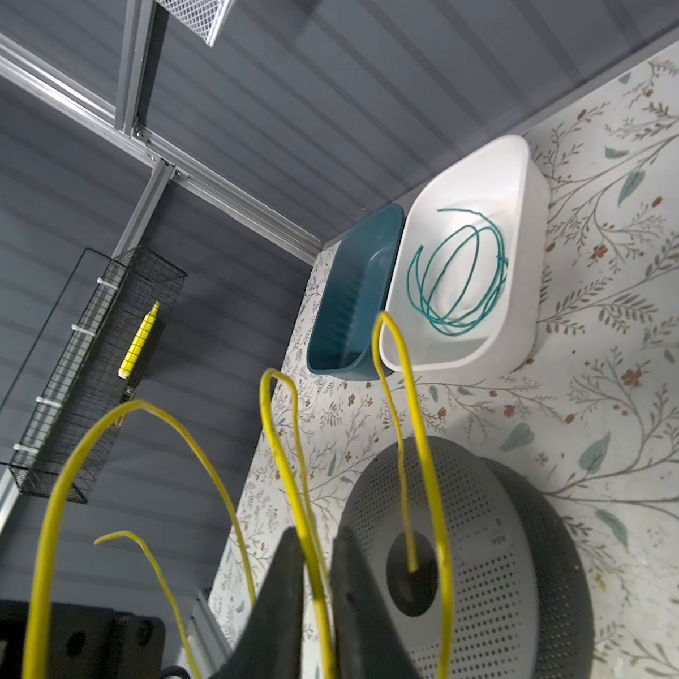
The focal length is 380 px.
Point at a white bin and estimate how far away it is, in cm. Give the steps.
Pixel: (495, 182)
Edge pixels: (398, 249), (542, 265)
Size in pixels = sqrt((542 - 398)^2 + (265 - 249)^2) = 145 px
Real size ≈ 16.9 cm
Depth = focal length * real size / size in pixels = 380 * 16.9 / 145 = 44.3 cm
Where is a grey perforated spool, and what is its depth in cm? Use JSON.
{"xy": [495, 632], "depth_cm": 23.1}
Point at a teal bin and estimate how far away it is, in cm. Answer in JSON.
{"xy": [356, 291], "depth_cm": 64.7}
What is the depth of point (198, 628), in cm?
68.8
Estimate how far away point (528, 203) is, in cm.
35.4
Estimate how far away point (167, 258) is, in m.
0.785
